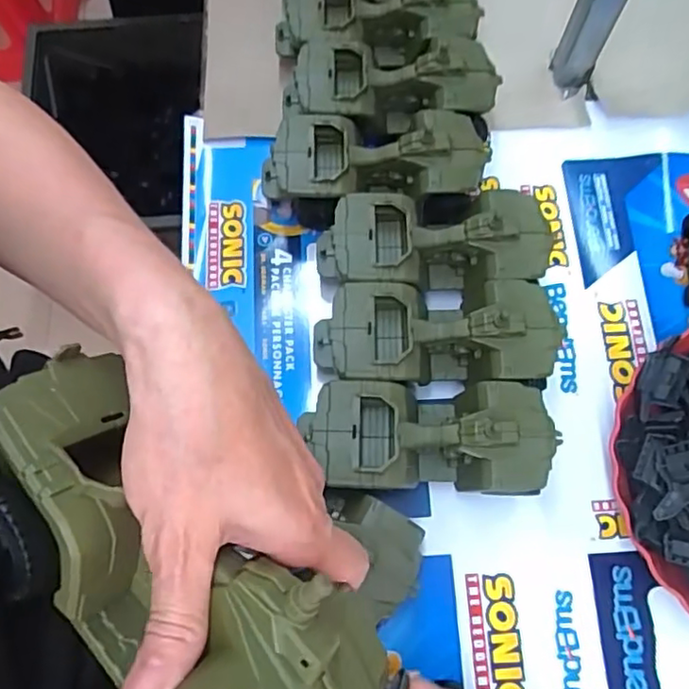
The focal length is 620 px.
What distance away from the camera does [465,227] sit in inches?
19.34

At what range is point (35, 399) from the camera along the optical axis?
8.72 inches

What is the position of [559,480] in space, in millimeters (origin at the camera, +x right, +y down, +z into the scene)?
(174, 111, 503)

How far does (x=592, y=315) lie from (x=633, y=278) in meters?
0.053

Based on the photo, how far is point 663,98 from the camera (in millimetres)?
597

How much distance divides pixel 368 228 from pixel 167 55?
86.2cm

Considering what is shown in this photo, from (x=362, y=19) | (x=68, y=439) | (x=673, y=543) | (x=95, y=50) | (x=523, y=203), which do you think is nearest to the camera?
(x=68, y=439)

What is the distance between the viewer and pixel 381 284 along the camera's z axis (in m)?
0.486

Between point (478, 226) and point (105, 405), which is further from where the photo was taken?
point (478, 226)

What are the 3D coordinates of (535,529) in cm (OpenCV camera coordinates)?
(15.1, 14.7, 49.1)

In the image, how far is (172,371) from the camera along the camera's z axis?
0.198m

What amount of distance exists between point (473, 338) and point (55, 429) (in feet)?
1.057

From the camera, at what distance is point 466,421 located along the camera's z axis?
44.5 cm

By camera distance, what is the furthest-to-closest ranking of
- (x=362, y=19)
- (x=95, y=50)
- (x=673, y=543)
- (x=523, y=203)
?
(x=95, y=50), (x=362, y=19), (x=523, y=203), (x=673, y=543)

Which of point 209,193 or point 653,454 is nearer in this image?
point 653,454

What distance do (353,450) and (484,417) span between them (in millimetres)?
97

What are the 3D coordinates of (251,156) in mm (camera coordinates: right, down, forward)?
(-89, -181, 595)

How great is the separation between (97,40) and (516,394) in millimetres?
1095

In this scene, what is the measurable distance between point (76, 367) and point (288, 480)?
3.81 inches

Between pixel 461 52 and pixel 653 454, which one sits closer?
pixel 653 454

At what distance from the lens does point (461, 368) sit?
1.681 feet

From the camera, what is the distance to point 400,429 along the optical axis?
452 mm

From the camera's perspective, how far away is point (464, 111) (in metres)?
0.540
